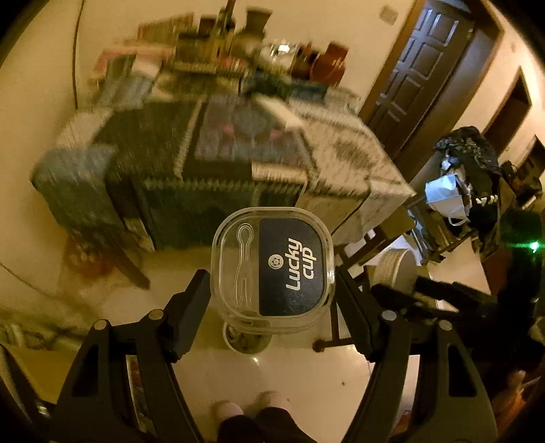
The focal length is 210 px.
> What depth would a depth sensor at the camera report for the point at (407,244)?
138.5 cm.
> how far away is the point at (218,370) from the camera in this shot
68.3 cm.
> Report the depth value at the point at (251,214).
12.8 cm.
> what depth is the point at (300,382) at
72.5 cm.
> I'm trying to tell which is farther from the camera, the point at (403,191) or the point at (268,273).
The point at (403,191).
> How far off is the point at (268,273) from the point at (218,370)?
85.3 cm.
